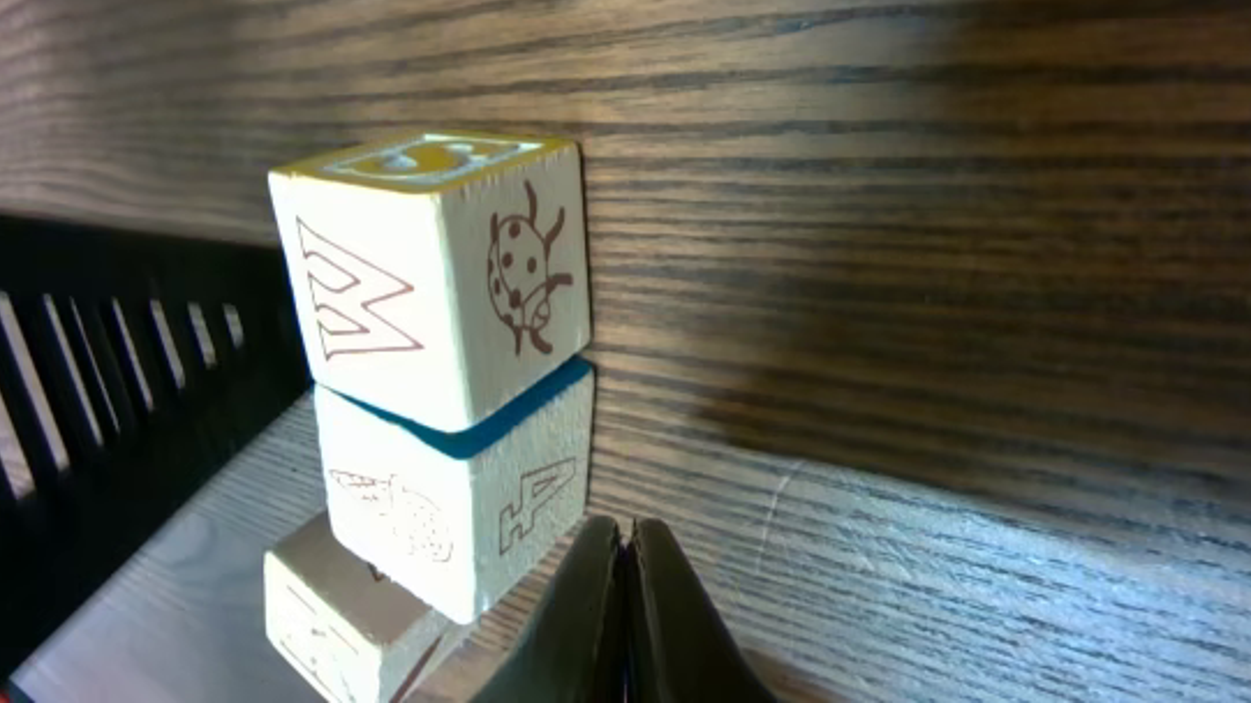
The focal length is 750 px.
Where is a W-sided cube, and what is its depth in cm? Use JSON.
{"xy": [431, 218], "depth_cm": 8.2}
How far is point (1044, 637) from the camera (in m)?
0.09
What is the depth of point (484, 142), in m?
0.11
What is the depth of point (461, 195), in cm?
8.4
